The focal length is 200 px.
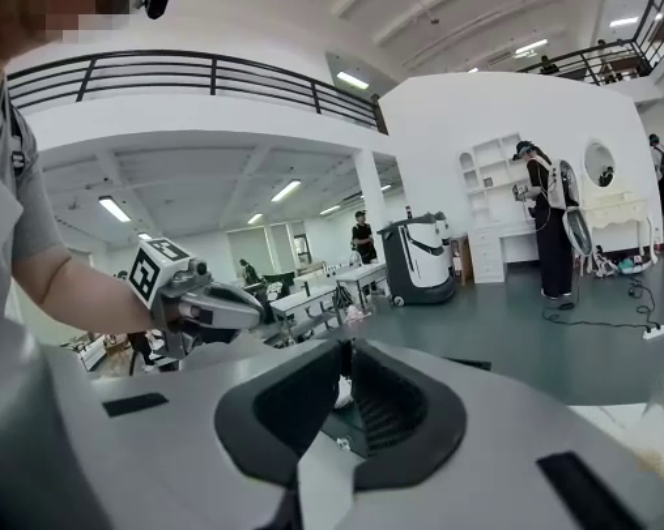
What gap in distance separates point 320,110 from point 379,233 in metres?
2.099

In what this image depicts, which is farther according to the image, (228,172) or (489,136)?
(228,172)

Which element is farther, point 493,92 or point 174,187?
point 174,187

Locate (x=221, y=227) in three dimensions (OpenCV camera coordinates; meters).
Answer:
(-3.808, -1.216, 6.265)

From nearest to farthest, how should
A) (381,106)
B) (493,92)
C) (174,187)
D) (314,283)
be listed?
1. (493,92)
2. (174,187)
3. (381,106)
4. (314,283)

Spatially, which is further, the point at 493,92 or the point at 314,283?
the point at 314,283

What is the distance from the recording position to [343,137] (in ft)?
8.218

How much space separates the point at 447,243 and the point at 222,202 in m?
4.719

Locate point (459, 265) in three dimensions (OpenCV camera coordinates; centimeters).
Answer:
(171.7, 3.6, 237.1)

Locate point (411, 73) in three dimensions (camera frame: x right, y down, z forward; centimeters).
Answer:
(245.5, -607.3, 431.8)

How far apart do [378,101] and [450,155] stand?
1.963m

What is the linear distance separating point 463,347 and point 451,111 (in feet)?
10.698

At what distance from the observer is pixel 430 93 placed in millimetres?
2322

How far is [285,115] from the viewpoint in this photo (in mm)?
1974

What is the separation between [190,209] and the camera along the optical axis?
3.998m

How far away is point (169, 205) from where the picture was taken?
11.092 ft

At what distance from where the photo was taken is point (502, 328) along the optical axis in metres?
1.281

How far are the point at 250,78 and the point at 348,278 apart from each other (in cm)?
308.0

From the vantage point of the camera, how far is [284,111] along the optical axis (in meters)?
1.955

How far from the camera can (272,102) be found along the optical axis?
213.0 centimetres

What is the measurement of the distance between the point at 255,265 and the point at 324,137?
572.9 cm

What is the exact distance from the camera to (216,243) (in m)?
6.271

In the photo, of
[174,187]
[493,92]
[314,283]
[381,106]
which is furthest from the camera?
[314,283]
